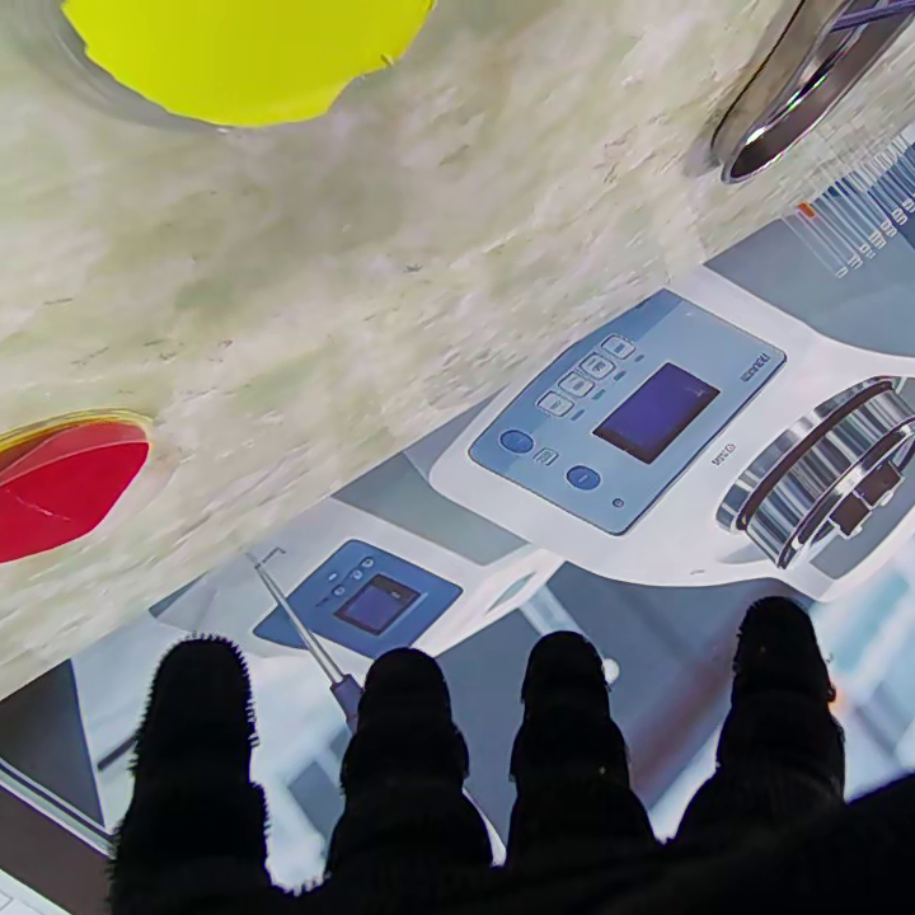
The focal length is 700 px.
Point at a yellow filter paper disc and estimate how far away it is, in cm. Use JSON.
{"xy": [238, 61], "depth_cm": 14.4}
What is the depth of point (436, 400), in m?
0.511
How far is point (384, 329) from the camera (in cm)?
33.8
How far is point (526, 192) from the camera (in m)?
0.311
